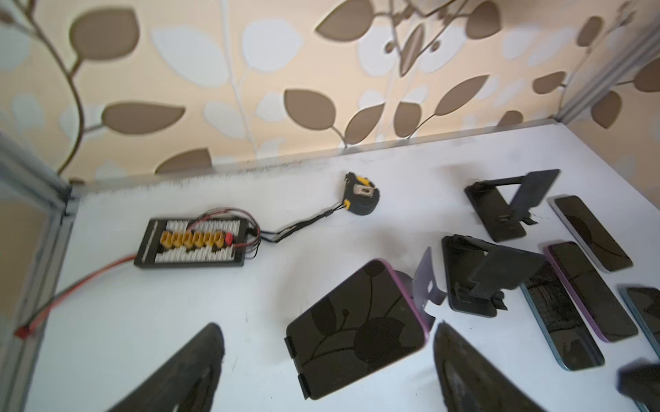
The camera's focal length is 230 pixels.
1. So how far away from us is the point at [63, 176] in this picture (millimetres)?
374 mm
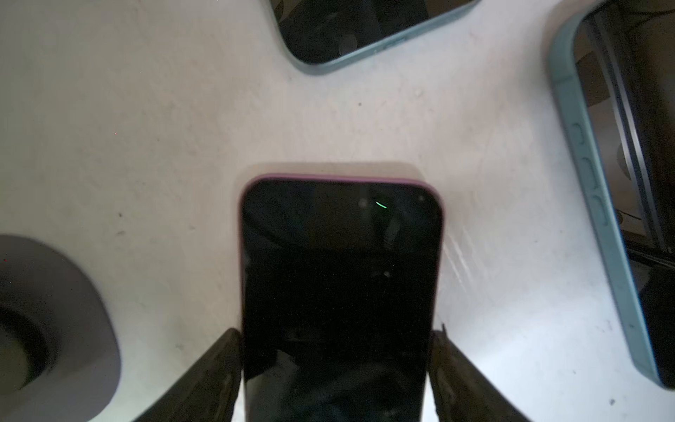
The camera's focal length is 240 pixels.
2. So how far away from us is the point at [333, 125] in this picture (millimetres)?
85 mm
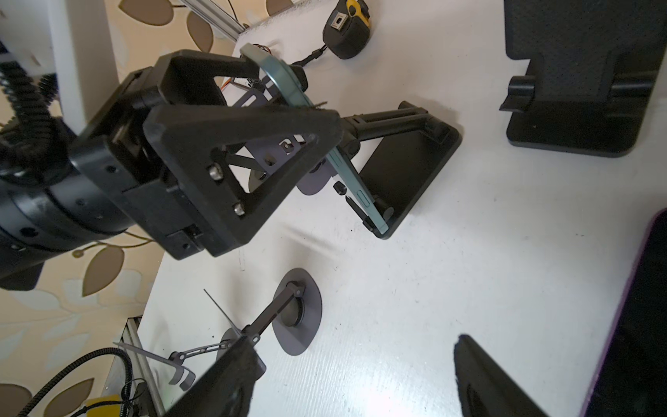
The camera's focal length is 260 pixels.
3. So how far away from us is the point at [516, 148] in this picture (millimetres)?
186 mm
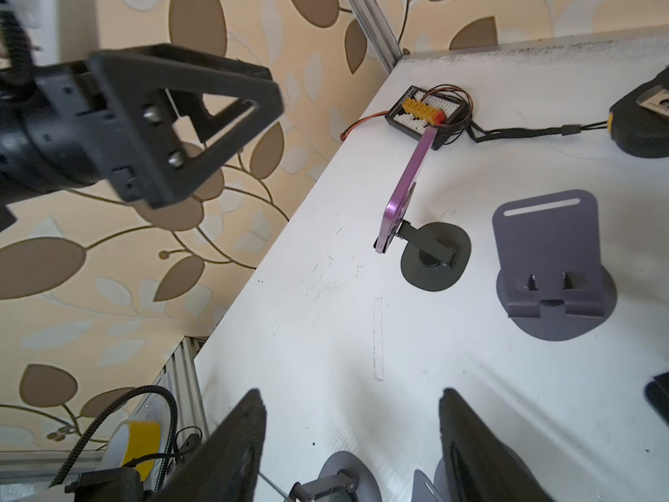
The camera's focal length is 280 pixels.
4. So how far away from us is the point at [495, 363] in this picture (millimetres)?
247 mm
